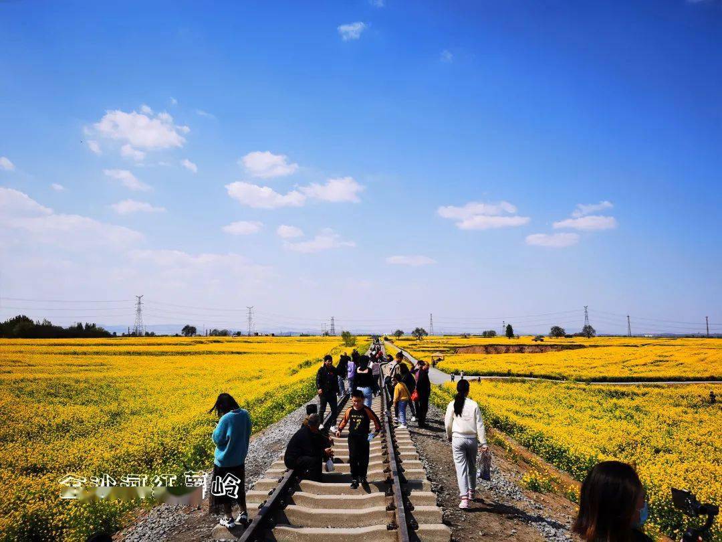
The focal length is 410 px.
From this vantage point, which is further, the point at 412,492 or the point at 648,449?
the point at 648,449

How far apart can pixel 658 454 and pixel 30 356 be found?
42.4m

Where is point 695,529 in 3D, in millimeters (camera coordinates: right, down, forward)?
(2082, 1608, 2580)

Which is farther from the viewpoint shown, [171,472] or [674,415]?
[674,415]

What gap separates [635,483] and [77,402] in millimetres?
22161

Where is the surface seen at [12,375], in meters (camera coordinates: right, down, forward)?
(-21.36, 6.37, 25.41)

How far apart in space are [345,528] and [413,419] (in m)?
8.08

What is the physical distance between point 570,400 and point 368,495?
19211mm

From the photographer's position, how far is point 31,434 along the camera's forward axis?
13.3 metres

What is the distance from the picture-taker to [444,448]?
10219 mm

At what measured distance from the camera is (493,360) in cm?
4169

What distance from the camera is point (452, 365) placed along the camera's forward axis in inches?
1526

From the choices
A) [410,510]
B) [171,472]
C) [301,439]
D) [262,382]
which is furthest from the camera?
[262,382]

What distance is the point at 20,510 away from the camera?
6.98m

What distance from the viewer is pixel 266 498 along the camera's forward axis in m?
6.14

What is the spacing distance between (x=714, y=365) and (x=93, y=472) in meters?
43.6

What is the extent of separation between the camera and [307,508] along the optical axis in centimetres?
583

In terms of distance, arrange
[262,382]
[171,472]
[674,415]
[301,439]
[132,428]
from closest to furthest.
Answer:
1. [301,439]
2. [171,472]
3. [132,428]
4. [674,415]
5. [262,382]

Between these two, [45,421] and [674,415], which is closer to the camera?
[45,421]

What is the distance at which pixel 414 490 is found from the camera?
6.69 meters

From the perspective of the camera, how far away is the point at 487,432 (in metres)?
12.8

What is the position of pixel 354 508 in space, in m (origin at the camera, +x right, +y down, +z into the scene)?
(-0.09, 3.42, 5.98)

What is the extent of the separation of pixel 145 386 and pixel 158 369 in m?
9.25
